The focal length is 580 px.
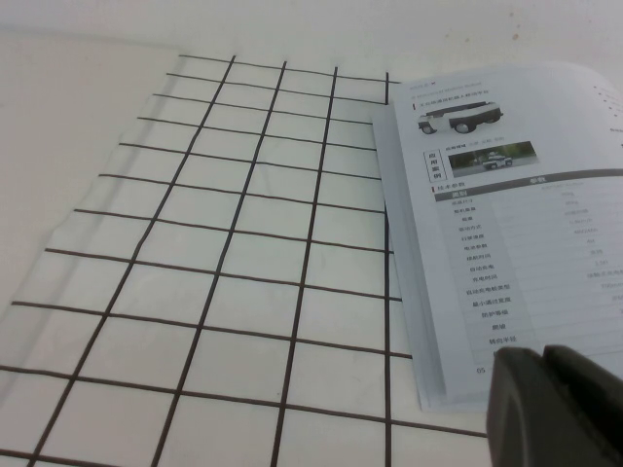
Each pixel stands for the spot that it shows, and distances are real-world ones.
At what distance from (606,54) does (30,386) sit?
552 millimetres

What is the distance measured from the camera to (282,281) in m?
0.349

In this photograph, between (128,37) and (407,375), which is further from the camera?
(128,37)

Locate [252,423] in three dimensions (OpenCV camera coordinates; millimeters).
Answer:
(-28, 88, 275)

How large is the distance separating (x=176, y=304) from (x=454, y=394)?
15.8cm

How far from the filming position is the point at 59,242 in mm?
365

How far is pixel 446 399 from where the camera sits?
0.957ft

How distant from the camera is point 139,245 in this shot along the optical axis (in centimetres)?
36.6

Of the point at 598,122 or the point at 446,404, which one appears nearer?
the point at 446,404

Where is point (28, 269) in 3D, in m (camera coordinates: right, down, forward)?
(-0.167, 0.020, 0.345)

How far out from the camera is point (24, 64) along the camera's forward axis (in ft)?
1.799

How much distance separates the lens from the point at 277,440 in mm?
270

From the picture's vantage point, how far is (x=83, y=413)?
27.5cm

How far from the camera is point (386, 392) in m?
0.293

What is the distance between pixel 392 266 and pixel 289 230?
0.073m

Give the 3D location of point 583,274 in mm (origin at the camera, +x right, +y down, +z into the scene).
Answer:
(140, 20, 304)

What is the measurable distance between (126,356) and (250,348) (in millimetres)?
63

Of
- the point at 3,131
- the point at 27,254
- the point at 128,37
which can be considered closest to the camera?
the point at 27,254

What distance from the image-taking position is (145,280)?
1.126 feet

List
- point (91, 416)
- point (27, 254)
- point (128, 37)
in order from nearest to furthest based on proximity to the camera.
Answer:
point (91, 416)
point (27, 254)
point (128, 37)

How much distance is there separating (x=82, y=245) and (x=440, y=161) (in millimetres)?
239

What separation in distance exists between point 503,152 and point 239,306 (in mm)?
204

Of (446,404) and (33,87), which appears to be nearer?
(446,404)
